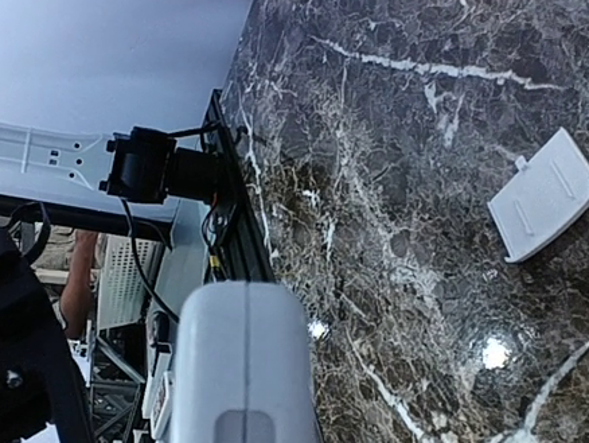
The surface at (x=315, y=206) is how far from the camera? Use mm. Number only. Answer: 349
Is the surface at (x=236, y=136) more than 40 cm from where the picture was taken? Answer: Yes
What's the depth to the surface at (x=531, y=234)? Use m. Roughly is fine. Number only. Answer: 0.17
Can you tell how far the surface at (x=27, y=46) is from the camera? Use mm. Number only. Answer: 587
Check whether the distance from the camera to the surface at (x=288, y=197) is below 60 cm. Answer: Yes
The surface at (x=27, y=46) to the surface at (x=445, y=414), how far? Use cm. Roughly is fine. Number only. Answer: 71
